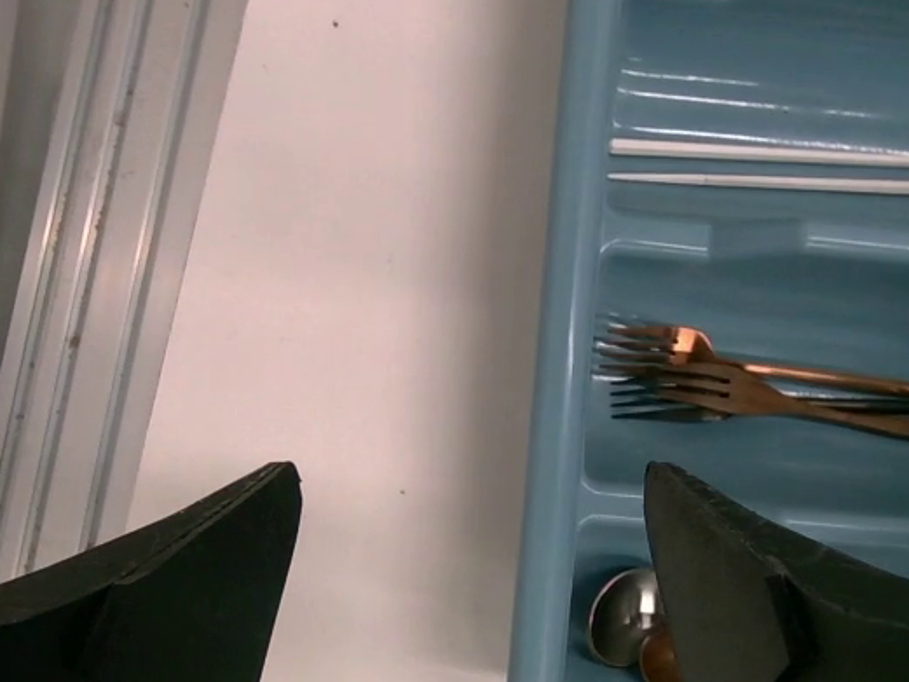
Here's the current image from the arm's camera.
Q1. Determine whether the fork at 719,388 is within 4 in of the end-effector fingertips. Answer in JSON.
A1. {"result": false}

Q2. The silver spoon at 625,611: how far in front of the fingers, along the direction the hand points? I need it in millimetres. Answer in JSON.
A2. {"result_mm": 45}

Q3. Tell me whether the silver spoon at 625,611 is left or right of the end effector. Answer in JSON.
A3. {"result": "right"}

